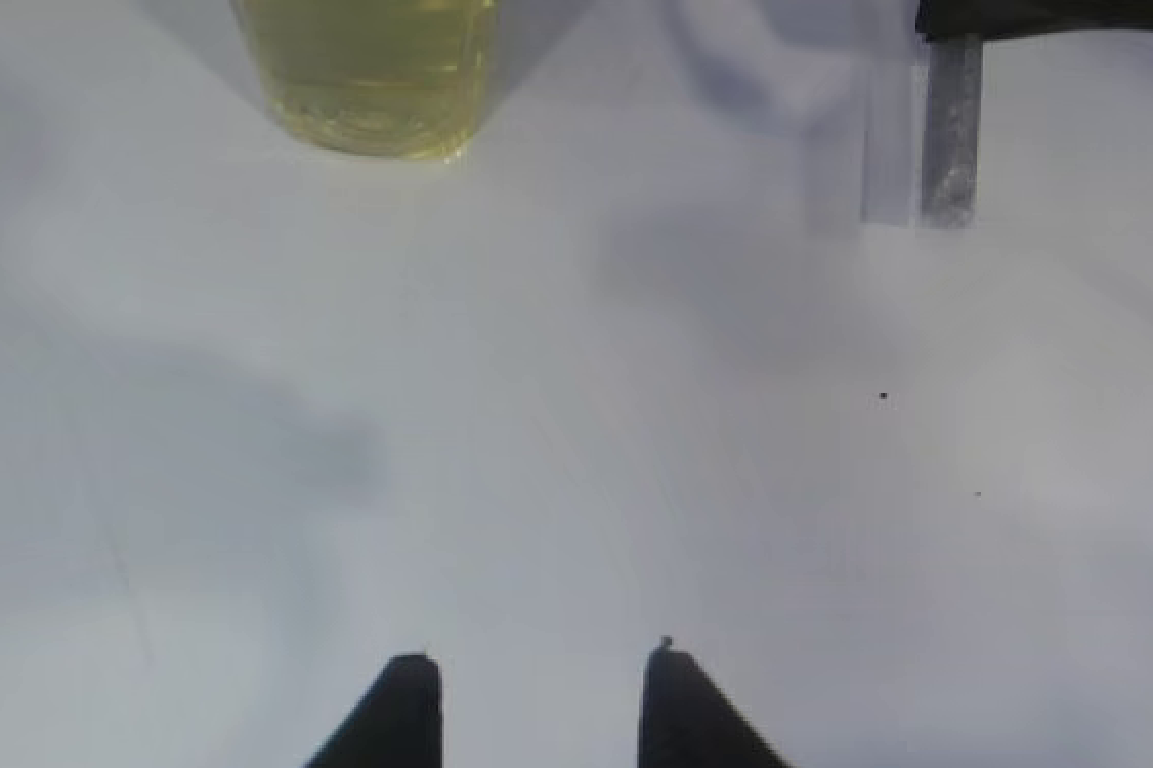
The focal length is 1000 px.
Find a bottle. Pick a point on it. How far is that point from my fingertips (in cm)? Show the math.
Where the fingertips would meet: pixel (540, 723), depth ≈ 12.0 cm
Bottle: pixel (365, 76), depth ≈ 24.4 cm
Ahead = object depth - fingertip depth = 24.4 - 12.0 = 12.4 cm
Right of the fingertips ≈ -4.0 cm
Down from the fingertips ≈ -12.4 cm
Total distance = √(ahead² + right² + down²) = √(12.4² + (-4.0)² + (-12.4)²) = 18.0 cm
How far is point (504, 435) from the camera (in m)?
0.29
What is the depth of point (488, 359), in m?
0.29
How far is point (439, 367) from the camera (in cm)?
29.0
